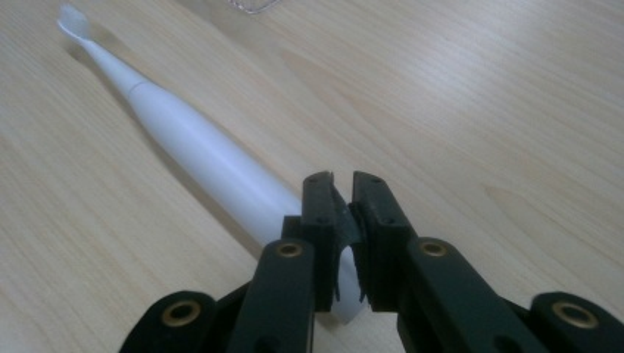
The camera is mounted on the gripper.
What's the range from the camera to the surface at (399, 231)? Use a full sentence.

The surface at (399, 231) is at a depth of 7.4 cm.

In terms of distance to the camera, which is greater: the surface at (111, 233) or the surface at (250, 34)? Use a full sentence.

Of the surface at (111, 233) and the surface at (250, 34), the camera is farther from the surface at (250, 34).

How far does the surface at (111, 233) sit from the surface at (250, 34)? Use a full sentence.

The distance of the surface at (250, 34) from the surface at (111, 233) is about 14.8 cm.

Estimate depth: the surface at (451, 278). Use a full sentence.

The distance between the lens and the surface at (451, 278) is 6.0 cm.

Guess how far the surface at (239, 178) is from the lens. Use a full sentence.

The surface at (239, 178) lies at roughly 13.9 cm from the camera.

